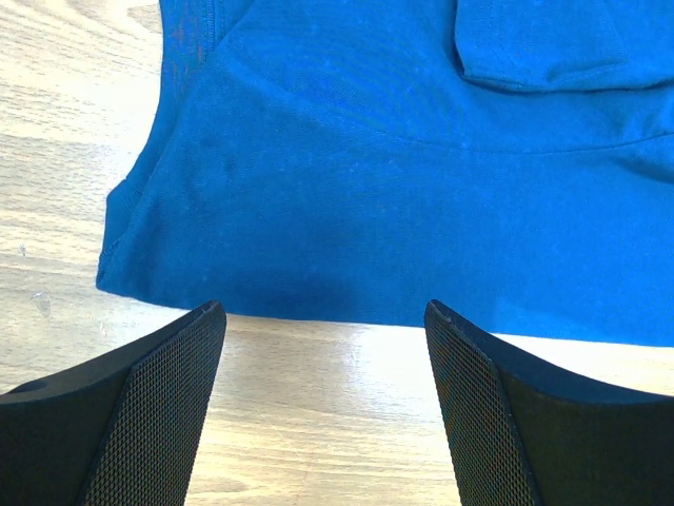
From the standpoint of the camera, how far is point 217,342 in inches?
5.62

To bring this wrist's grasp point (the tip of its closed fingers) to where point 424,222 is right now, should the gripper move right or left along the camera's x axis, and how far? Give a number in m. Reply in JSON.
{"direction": "right", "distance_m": 0.046}

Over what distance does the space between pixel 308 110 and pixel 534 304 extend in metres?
0.146

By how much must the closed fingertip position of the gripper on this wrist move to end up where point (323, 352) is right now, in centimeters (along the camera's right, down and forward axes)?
(-0.1, 2.8, 5.3)

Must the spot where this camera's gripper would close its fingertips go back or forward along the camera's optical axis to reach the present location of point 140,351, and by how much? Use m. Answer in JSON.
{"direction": "back", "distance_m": 0.053}

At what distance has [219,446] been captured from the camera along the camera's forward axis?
20.2cm

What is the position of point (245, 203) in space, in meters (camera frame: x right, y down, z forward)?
(-0.041, -0.024, 0.182)

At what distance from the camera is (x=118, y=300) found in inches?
7.34

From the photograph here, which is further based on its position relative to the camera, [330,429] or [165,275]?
[330,429]

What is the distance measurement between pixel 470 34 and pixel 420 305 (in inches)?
4.93

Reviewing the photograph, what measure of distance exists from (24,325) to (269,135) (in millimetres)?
138

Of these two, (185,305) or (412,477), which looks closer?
(185,305)

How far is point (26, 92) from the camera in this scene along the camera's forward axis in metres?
0.171

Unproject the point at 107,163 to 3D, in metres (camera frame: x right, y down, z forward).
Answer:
(-0.101, -0.041, 0.179)

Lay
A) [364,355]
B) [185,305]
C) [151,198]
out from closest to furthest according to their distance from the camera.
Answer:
[151,198]
[185,305]
[364,355]

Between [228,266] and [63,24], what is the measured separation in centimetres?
12.0

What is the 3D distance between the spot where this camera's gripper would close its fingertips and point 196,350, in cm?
4.6

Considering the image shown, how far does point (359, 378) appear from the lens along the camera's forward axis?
20.7 cm

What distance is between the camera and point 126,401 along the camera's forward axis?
83 millimetres

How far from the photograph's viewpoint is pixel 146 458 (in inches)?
3.61

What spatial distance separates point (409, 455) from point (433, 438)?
1.6 cm

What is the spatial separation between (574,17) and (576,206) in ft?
0.290

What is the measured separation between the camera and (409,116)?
7.30 inches

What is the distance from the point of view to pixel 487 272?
0.203 meters

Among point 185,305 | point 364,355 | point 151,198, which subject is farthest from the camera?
point 364,355

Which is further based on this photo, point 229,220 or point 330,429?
point 330,429

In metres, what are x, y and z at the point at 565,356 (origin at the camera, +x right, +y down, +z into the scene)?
(0.121, 0.053, 0.220)
